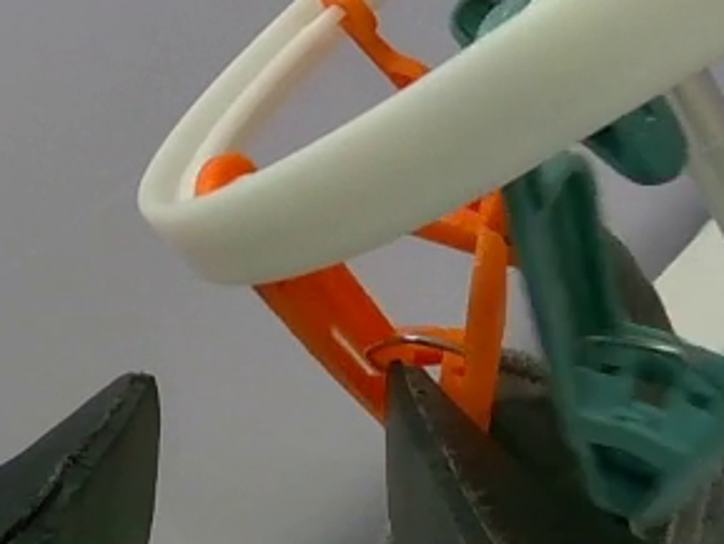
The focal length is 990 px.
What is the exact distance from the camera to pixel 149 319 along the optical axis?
1.959 feet

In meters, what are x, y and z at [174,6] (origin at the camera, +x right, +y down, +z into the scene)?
(-0.107, -0.151, 0.558)

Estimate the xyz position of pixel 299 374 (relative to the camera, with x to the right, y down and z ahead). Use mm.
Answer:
(-41, 67, 646)

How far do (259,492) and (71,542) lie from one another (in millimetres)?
582

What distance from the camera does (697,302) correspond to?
67.8cm

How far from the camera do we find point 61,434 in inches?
4.42

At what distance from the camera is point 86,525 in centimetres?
9.2

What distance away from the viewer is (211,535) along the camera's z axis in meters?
0.649

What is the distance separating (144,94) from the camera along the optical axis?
0.564 m

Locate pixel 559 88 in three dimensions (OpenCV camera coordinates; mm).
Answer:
(21, -19, 105)

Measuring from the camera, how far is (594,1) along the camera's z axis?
102 mm

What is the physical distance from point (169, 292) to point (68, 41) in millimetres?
158

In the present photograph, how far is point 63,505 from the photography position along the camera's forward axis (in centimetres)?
9.1

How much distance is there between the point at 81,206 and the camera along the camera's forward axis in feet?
1.853
